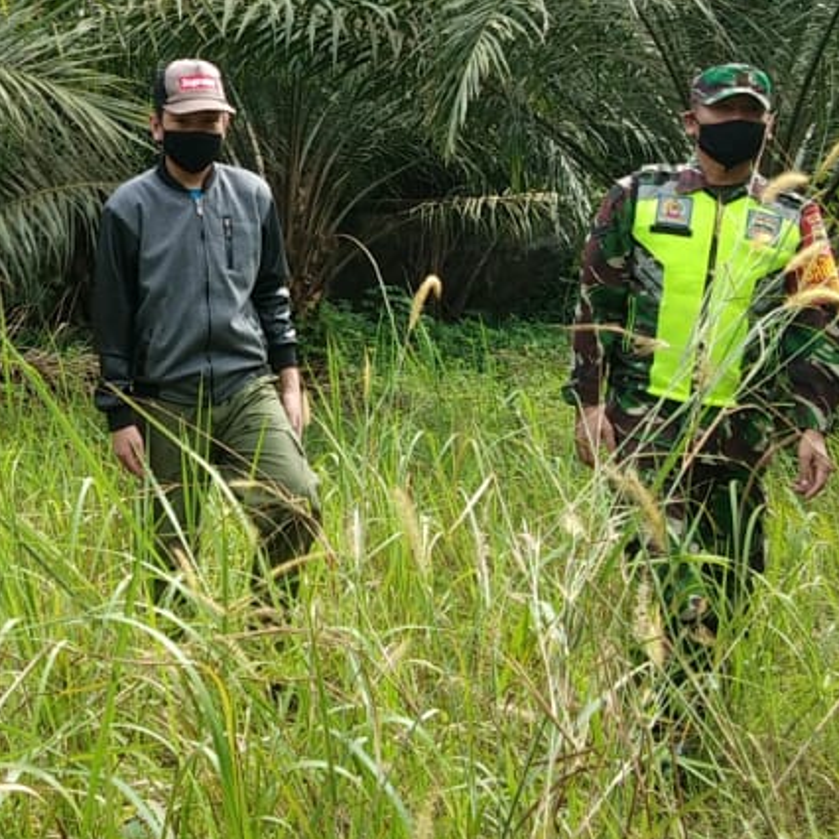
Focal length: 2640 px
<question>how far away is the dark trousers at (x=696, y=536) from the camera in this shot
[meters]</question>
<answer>Roughly 5.10 m from the viewpoint.</answer>
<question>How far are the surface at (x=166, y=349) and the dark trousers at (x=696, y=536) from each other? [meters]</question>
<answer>~1.67 m</answer>
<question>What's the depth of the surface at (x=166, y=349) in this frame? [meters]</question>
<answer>The depth is 6.43 m.</answer>
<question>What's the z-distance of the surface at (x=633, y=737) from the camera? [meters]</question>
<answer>Maybe 3.71 m.</answer>
